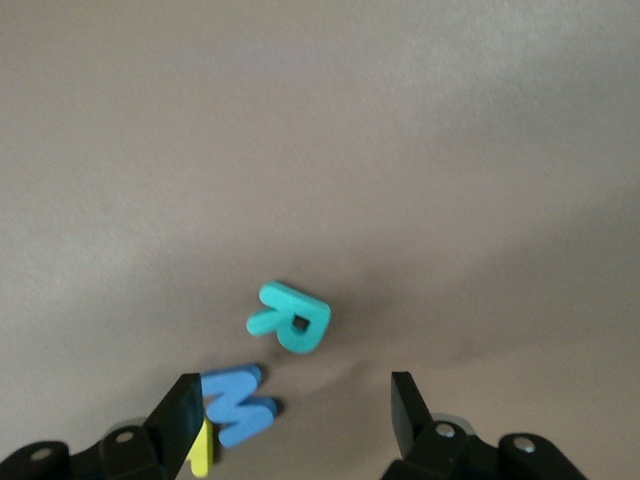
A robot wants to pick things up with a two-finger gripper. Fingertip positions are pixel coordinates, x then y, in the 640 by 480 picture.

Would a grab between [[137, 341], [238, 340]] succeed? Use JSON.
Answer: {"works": false, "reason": "misses"}

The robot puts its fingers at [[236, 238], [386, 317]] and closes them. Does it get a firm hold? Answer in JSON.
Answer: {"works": false, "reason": "slips"}

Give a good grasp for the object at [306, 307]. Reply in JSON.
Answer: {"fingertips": [[273, 358], [308, 270]]}

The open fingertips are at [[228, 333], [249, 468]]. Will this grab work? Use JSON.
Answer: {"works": true}

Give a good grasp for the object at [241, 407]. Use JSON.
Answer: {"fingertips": [[186, 373], [293, 427]]}

